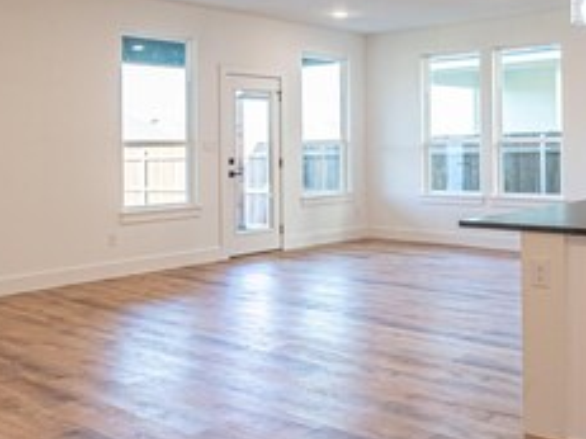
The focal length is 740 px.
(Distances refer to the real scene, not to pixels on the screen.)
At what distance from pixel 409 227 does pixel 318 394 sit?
18.9ft

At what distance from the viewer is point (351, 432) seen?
3.30 meters

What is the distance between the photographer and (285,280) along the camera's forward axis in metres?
6.89

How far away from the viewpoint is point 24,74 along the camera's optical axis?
6.61 m

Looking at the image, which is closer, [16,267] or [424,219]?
[16,267]

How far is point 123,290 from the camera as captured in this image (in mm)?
6688

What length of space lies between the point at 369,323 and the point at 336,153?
463 cm

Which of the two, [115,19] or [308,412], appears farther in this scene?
[115,19]

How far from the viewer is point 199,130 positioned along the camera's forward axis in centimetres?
788

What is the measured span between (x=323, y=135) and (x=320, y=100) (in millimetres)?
457

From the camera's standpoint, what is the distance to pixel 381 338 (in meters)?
4.75

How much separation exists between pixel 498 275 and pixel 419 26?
3564mm

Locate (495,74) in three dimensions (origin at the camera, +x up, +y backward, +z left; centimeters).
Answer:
(170, -832, -240)

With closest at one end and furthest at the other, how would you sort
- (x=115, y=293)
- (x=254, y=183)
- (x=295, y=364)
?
(x=295, y=364), (x=115, y=293), (x=254, y=183)

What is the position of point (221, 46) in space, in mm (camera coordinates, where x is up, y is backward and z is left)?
(1884, -7995, 738)

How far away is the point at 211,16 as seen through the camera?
7834mm

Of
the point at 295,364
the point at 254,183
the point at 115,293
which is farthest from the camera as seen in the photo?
the point at 254,183

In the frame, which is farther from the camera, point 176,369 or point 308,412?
point 176,369

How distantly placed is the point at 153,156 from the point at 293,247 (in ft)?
6.93

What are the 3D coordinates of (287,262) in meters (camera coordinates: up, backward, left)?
(-0.42, -7.93, 0.01)

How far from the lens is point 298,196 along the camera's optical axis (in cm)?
895

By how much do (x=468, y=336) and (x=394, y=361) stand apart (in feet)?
2.32

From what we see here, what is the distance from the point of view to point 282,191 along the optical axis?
8788mm
